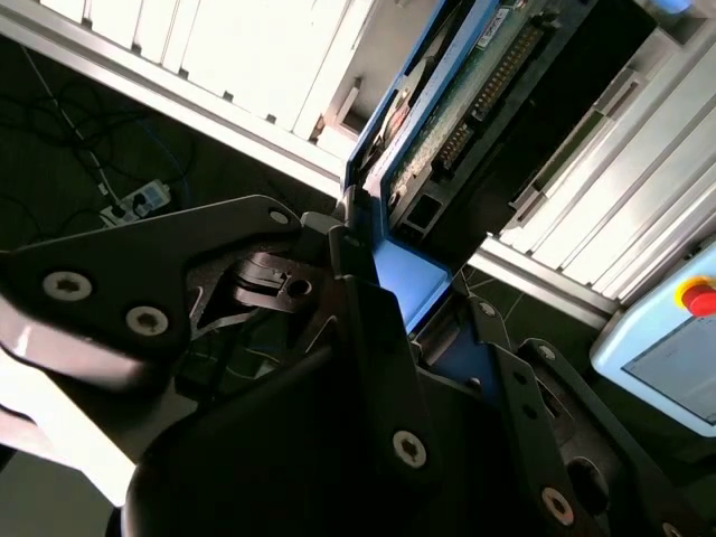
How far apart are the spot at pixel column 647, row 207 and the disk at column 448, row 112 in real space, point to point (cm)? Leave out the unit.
37.6

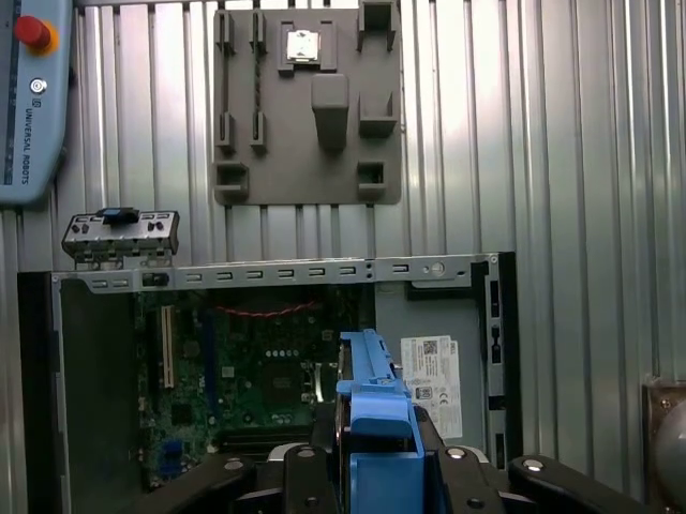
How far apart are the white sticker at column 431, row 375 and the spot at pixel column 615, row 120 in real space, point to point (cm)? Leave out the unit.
38.4

